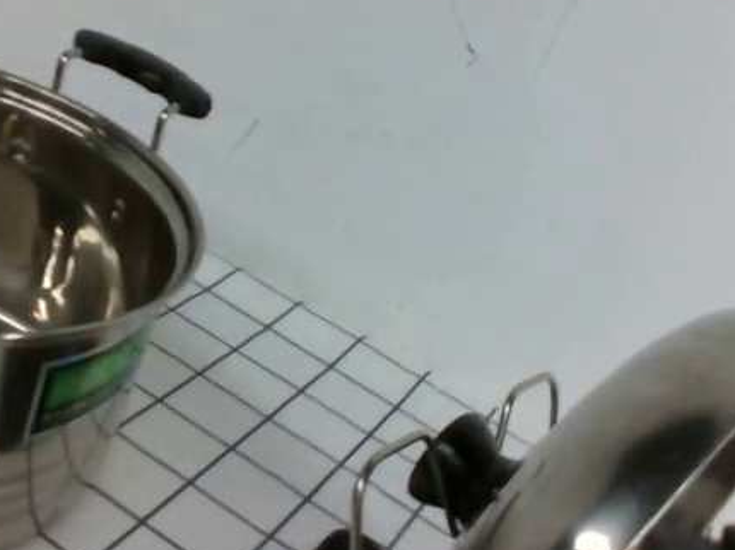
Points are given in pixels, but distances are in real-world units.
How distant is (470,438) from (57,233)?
0.254 metres

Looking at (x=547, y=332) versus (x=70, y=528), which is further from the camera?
(x=547, y=332)

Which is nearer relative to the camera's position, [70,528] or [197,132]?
[70,528]

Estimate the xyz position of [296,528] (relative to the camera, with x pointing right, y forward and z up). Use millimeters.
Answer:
(-34, 498, -123)

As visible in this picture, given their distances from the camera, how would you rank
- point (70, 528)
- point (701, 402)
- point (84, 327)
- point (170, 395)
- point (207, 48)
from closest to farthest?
1. point (701, 402)
2. point (84, 327)
3. point (70, 528)
4. point (170, 395)
5. point (207, 48)

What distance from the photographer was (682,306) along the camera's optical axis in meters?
0.585

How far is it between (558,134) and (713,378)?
1.026ft

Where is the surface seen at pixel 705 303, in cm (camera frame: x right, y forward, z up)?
(18.2, 57.9, -1.6)

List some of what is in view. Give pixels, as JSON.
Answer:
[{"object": "lid", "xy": [578, 523]}]

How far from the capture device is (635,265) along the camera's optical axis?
586 millimetres

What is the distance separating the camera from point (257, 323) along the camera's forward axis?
63.7cm

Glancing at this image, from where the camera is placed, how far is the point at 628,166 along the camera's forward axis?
0.567 m

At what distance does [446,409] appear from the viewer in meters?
0.638

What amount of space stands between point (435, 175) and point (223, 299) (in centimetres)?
15.3

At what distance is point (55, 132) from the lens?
0.490 m

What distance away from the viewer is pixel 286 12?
1.990 ft

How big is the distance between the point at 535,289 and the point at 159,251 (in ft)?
0.819

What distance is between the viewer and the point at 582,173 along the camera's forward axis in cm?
57.8
